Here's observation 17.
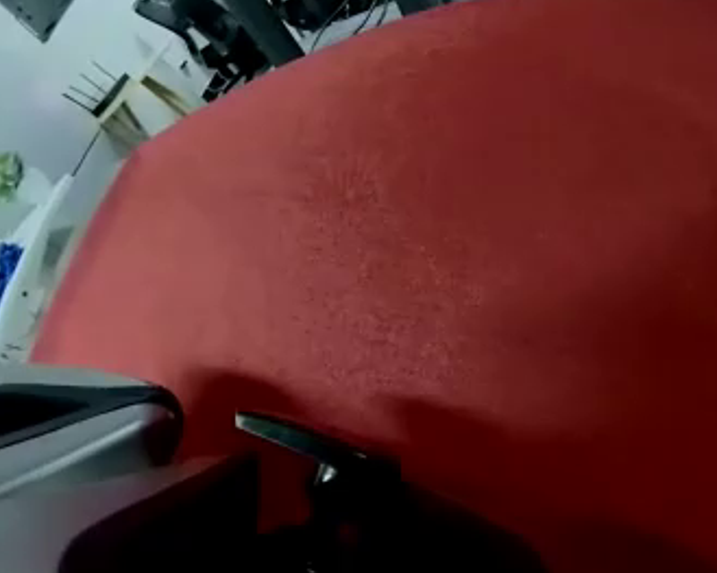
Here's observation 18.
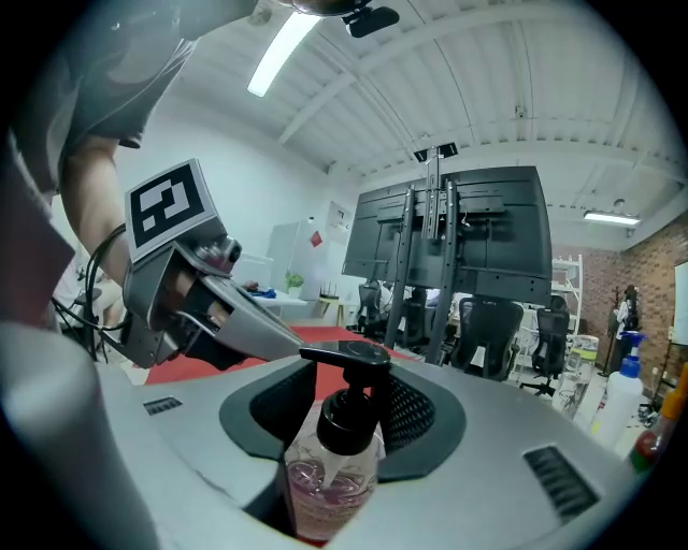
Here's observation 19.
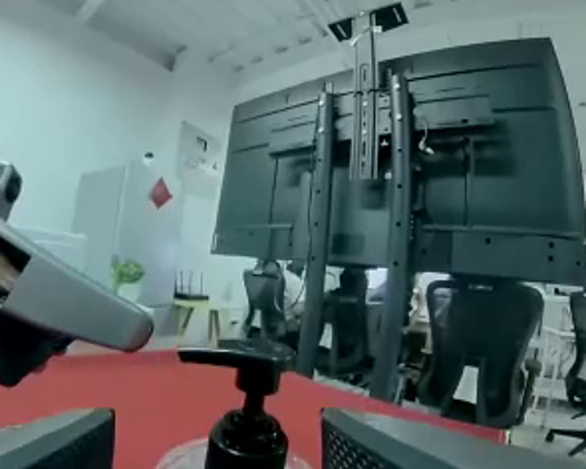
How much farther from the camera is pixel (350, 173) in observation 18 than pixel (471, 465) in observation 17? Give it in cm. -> 264.0
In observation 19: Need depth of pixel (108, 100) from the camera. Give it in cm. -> 197.9
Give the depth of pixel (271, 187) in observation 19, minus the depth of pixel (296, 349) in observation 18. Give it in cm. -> 99.3
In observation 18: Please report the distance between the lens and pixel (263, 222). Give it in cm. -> 195.3
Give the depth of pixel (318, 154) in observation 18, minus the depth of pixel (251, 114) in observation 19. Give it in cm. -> 109.9
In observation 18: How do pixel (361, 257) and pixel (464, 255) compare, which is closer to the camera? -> pixel (464, 255)
